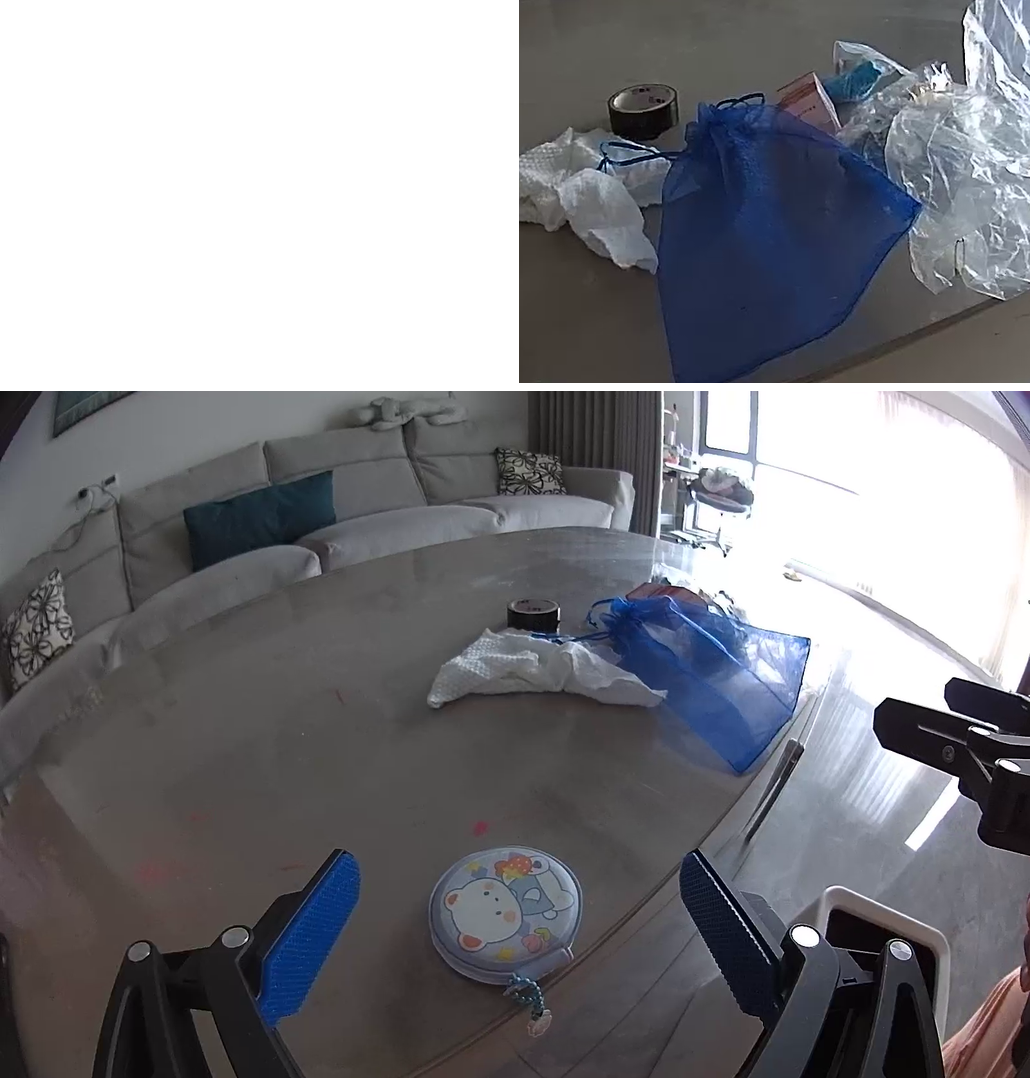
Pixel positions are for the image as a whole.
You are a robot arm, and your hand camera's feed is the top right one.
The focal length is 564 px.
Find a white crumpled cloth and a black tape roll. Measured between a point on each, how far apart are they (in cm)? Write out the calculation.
White crumpled cloth: pixel (564, 196), depth ≈ 26.1 cm
Black tape roll: pixel (643, 109), depth ≈ 35.4 cm
Difference in the image plane ≈ 6.5 cm
Depth difference = 35.4 - 26.1 = 9.3 cm
Total distance = sqrt(difference in the image plane^2 + depth difference^2) = sqrt(6.5^2 + 9.3^2) = 11.3 cm
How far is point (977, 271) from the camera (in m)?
0.247
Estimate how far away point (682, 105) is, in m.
0.400
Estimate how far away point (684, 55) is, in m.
0.475
